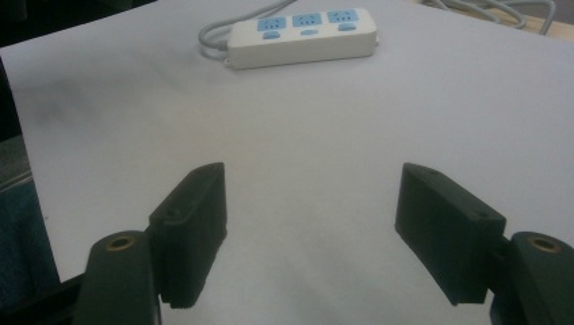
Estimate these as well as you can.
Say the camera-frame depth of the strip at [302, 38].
313 millimetres
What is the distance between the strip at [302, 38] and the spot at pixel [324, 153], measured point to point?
146 millimetres
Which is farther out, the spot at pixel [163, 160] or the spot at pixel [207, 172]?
the spot at pixel [163, 160]
